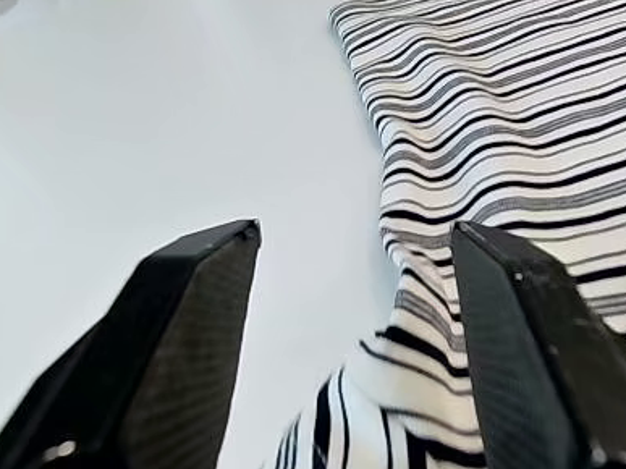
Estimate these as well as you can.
viewer distance to the point at <469, 243>: 85 mm
the point at <422, 110> or the point at <306, 68> in front: The point at <422, 110>
dist the point at <290, 94> to the point at <550, 31>: 141 mm
the point at <529, 80>-the point at <520, 290> closer to camera: The point at <520, 290>
larger camera distance the point at <290, 94> or the point at <550, 31>: The point at <290, 94>
